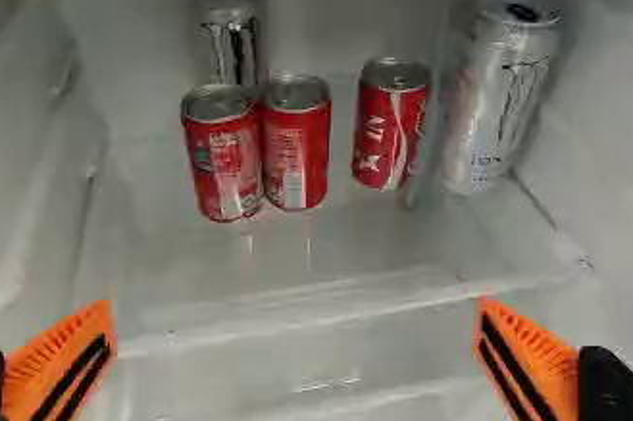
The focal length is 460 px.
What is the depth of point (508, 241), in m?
0.42
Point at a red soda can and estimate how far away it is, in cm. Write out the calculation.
Location: (387, 127)
Endpoints: (384, 190), (396, 59)
Apparent span = √((396 − 384)² + (190 − 59)²) = 132 px
Real span ≈ 11.1 cm
Distance = focal length × real span / apparent span = 460 × 11.1 / 132 = 38.7 cm
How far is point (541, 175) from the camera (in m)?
0.39
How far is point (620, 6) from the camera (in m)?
0.29
